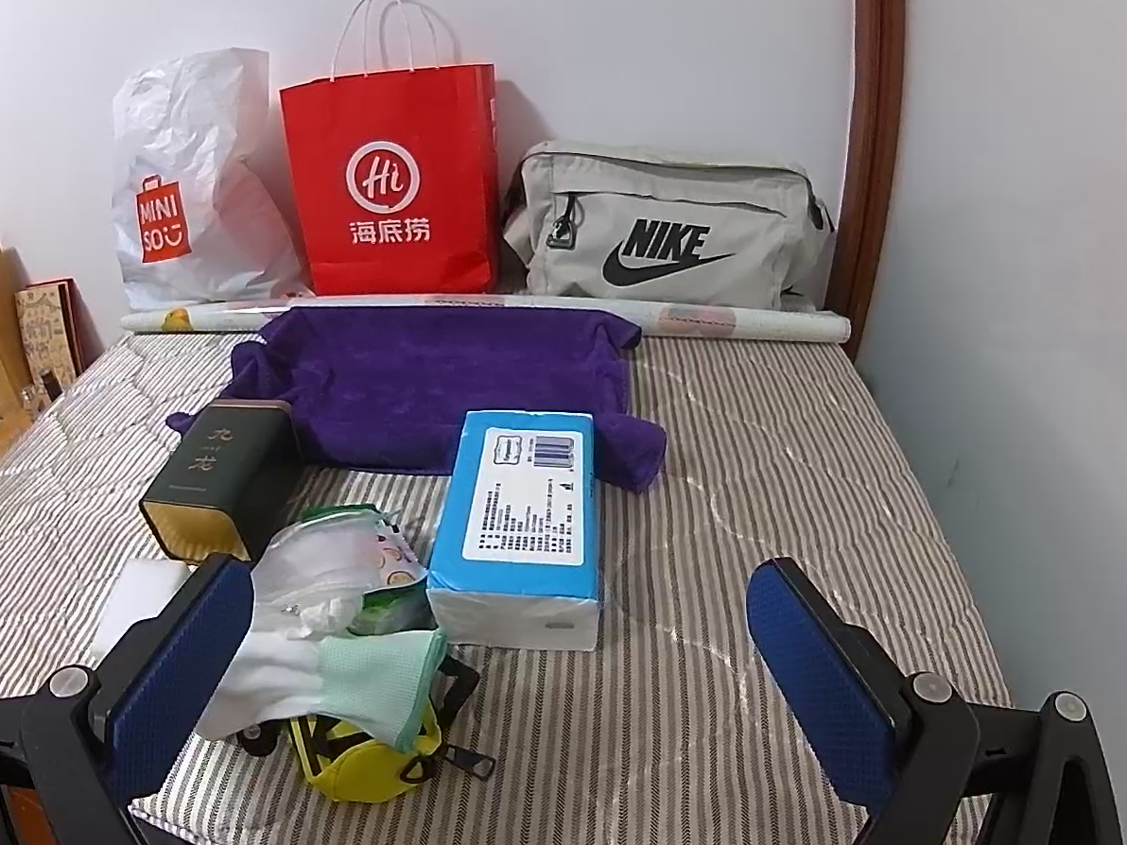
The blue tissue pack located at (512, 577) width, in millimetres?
89 millimetres

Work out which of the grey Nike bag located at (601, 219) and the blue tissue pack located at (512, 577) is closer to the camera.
The blue tissue pack

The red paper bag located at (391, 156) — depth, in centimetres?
59.9 centimetres

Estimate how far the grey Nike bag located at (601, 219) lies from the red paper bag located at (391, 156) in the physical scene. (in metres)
0.241 metres

